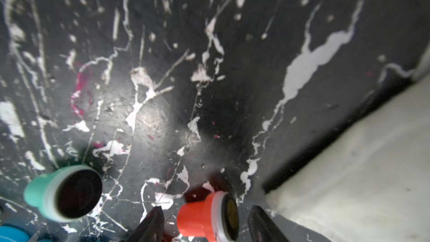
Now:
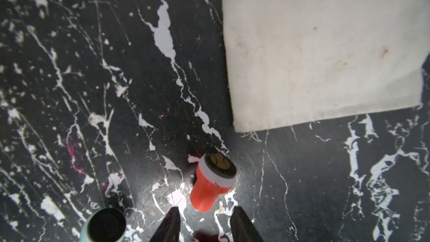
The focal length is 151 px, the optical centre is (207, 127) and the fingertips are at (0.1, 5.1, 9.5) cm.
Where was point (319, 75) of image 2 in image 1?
[363, 214]
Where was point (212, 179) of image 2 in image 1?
[216, 227]
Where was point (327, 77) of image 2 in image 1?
[365, 219]
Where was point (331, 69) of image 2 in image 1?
[374, 217]
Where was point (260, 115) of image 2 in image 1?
[297, 208]
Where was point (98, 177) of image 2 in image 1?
[97, 133]
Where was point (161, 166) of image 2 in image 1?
[174, 171]
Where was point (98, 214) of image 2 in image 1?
[77, 176]
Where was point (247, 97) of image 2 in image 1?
[305, 192]
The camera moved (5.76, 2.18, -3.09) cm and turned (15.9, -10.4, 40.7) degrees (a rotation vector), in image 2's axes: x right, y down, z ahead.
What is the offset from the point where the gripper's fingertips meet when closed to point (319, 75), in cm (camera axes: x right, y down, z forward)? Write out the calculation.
Same point in image 1: (363, 214)
Lens distortion: small
Without the rotation = (363, 214) rotated by (-15.9, 10.4, -40.7) degrees = (507, 110)
Disparity in x = 507 - 319 = 188 px
Pixels from centre = 507 - 207 = 300 px
Depth = (focal length * move right - pixels from centre * move ahead) / disparity = (151 * 5.76 - 300 * (-3.09)) / 188 = (869.76 - (-927)) / 188 = 1796.76 / 188 = 9.6 cm
Right of the camera ~ 7.1 cm
Down from the camera ~ -3.1 cm
From the fingertips = (right, down, depth) - fingertips = (7.1, -3.1, 9.6) - (0.1, 5.1, 9.5) = (7.0, -8.2, 0.1) cm
Would the fingertips close on that exact spot? no
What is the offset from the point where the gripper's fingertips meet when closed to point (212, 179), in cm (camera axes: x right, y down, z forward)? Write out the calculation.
Same point in image 1: (216, 227)
Lens distortion: small
Without the rotation = (216, 227) rotated by (-15.9, 10.4, -40.7) degrees = (352, 256)
Disparity in x = 352 - 212 = 140 px
Pixels from centre = 352 - 207 = 145 px
Depth = (focal length * move right - pixels from centre * move ahead) / disparity = (151 * 5.76 - 145 * (-3.09)) / 140 = (869.76 - (-448.05)) / 140 = 1317.81 / 140 = 9.4 cm
Right of the camera ~ 0.3 cm
Down from the camera ~ 3.0 cm
From the fingertips = (right, down, depth) - fingertips = (0.3, 3.0, 9.4) - (0.1, 5.1, 9.5) = (0.2, -2.1, -0.1) cm
Would the fingertips close on that exact spot? no
